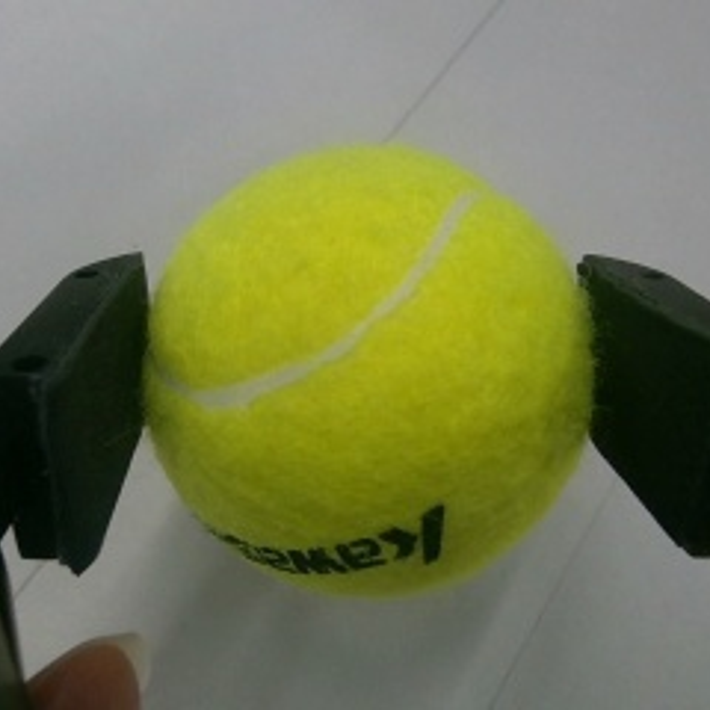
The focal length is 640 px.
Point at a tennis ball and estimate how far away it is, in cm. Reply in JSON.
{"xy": [368, 368], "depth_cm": 7.9}
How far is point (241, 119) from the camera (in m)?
0.17
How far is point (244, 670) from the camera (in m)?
0.13
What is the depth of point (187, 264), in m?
0.10
